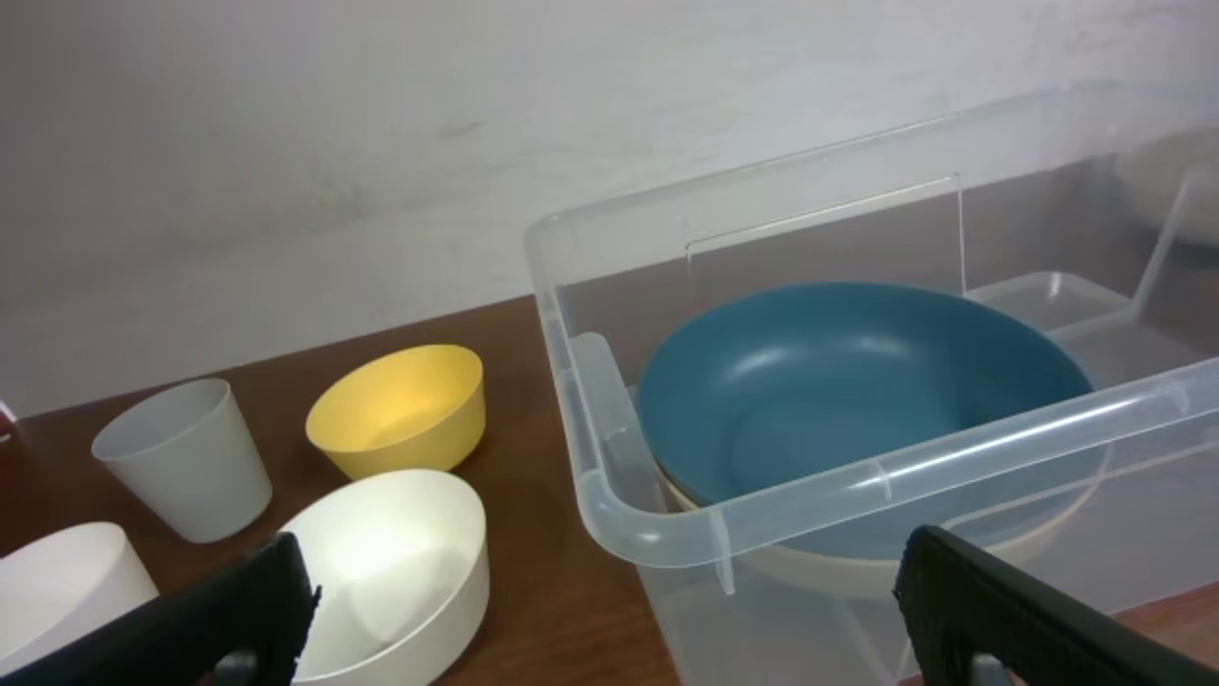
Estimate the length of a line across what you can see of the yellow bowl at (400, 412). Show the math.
Physical size: about 11.3 cm
Opposite edges: (308, 421), (482, 403)
Size in the image = sqrt((482 - 308)^2 + (421 - 403)^2) = 175 px
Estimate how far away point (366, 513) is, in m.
0.334
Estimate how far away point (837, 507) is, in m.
0.159
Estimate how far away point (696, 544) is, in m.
0.158
